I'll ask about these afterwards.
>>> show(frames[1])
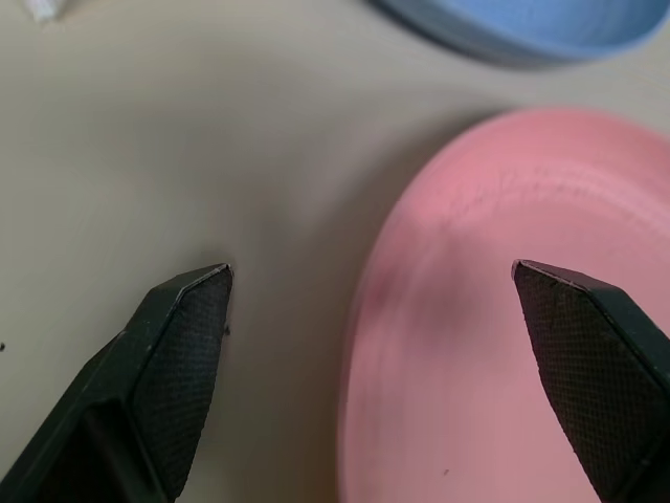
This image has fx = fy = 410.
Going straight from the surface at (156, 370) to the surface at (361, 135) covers 9.6 centimetres.
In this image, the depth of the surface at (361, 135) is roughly 13.3 centimetres.
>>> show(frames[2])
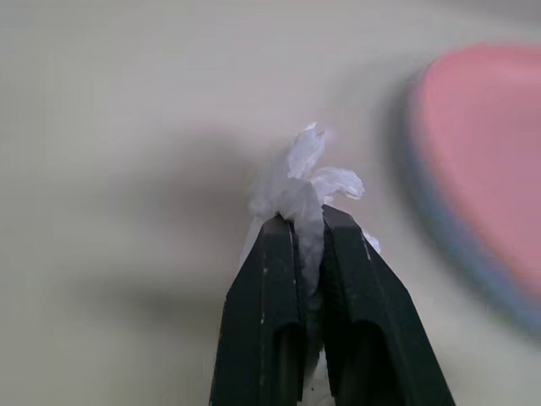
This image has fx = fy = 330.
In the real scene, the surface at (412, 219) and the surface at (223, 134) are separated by 9.2 centimetres, point to point.
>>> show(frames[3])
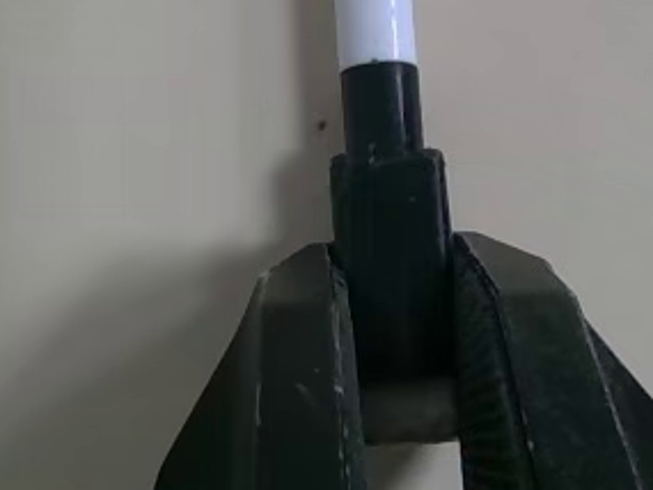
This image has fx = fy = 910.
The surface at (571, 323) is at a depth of 7.7 centimetres.
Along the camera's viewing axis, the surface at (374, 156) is 9.7 centimetres out.
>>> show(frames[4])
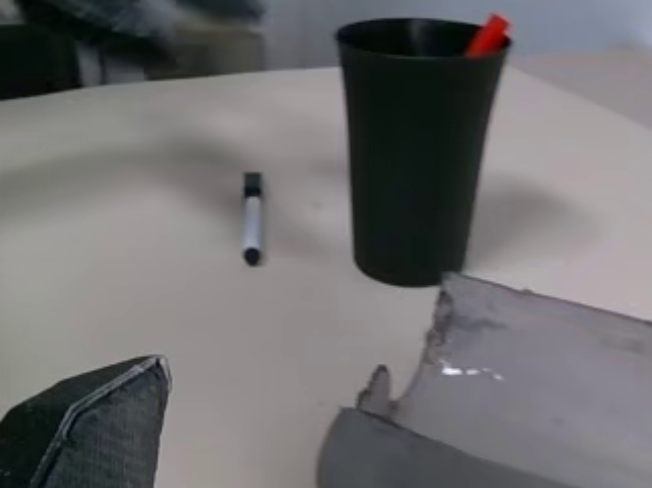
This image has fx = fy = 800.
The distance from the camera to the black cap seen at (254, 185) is 47.5 centimetres.
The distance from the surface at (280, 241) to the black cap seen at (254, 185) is 5.6 centimetres.
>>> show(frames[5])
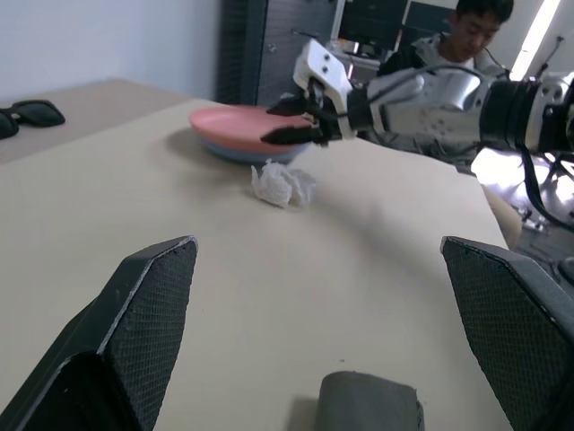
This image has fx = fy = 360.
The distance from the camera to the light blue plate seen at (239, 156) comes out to 50.1 centimetres.
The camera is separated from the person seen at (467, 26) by 102.6 centimetres.
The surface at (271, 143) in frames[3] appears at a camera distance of 10.5 centimetres.
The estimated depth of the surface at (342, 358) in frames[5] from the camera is 24.9 centimetres.
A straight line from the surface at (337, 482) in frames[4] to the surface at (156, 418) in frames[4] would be 16.6 centimetres long.
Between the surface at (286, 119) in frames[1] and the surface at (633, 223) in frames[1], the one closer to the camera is the surface at (286, 119) in frames[1].
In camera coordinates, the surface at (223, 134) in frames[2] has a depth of 15.9 centimetres.
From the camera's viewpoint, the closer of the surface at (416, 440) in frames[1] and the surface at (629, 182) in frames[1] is the surface at (416, 440) in frames[1].
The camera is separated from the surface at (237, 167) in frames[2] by 14.7 centimetres.
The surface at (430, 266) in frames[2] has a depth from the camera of 12.6 centimetres.
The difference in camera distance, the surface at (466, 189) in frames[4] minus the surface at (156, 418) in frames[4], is 28.4 centimetres.
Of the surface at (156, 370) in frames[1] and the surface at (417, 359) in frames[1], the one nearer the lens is the surface at (156, 370) in frames[1].
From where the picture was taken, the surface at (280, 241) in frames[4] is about 43.3 centimetres away.
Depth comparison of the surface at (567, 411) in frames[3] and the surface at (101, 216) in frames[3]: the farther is the surface at (101, 216) in frames[3].
